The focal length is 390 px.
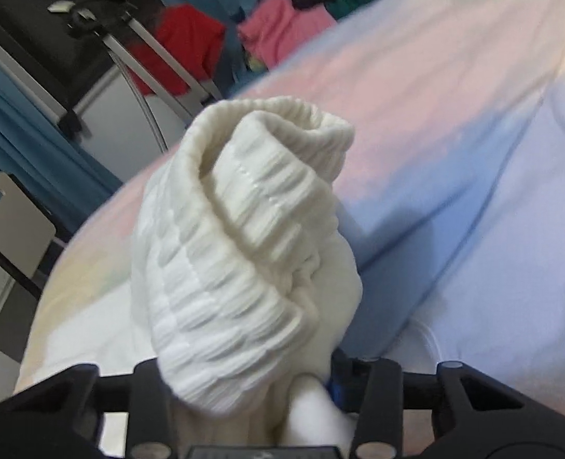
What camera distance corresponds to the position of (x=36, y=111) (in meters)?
1.53

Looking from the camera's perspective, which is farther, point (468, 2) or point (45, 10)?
point (45, 10)

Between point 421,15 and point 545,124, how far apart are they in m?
0.26

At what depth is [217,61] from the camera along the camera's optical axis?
1.27 m

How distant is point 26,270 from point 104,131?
2.731 ft

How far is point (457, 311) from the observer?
0.608 feet

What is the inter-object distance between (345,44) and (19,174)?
191.1 centimetres

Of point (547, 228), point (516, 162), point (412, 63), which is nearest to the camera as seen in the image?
point (547, 228)

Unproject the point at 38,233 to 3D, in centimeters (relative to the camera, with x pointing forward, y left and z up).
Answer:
(133.8, 99.9, 0.1)

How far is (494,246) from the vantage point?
0.634 feet

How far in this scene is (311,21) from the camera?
1123 mm

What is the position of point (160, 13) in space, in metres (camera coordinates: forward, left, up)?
(1.152, 0.418, 0.778)

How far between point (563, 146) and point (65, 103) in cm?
209.1

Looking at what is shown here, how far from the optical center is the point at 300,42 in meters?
1.13

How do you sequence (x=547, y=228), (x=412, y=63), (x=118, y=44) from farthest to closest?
(x=118, y=44), (x=412, y=63), (x=547, y=228)

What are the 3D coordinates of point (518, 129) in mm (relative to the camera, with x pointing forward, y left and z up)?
(224, -164, 72)

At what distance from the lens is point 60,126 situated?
5.420 feet

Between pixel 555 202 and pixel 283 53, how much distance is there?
116.0 centimetres

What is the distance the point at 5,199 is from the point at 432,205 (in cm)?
154.9

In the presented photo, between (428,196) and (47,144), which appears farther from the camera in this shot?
(47,144)

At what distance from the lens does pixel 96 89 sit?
1594mm

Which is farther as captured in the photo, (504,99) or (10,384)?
(10,384)

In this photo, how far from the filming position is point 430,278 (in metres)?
0.20
